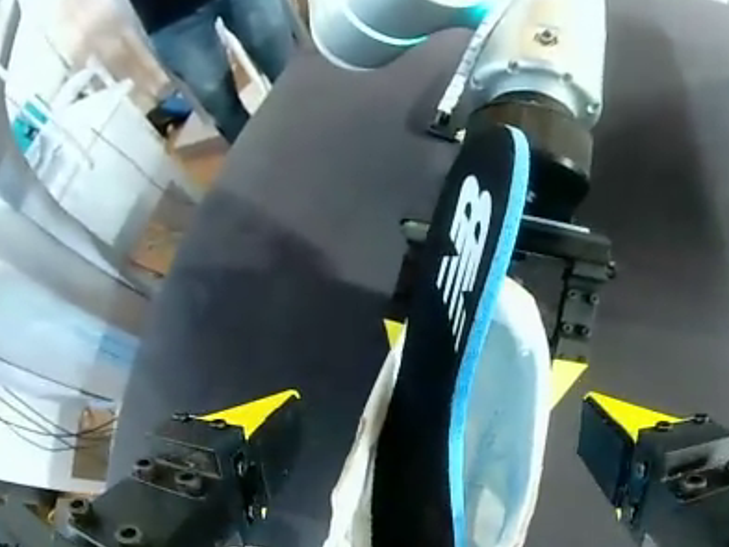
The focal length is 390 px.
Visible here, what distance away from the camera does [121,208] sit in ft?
3.12

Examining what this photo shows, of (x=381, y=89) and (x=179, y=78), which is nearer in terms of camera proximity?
(x=381, y=89)

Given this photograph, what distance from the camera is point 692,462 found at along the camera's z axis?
49mm

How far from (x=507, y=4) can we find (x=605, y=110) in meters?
0.16

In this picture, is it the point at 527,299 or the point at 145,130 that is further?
the point at 145,130

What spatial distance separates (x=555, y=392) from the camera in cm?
19.3

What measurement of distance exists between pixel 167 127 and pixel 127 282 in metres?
1.77

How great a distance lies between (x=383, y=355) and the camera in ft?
0.92

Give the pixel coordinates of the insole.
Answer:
(453,360)

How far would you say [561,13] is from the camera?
19.6 centimetres

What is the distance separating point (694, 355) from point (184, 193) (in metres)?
1.34

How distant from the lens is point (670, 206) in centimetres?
24.1

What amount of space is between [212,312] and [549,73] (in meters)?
0.34

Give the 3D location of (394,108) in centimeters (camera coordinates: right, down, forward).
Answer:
(2.7, -17.4, 38.6)

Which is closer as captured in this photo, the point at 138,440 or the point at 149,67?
the point at 138,440

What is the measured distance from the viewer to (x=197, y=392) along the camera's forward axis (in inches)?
12.71

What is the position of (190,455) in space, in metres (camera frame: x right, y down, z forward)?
(-0.040, 0.040, 0.074)

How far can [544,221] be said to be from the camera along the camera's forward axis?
206 millimetres
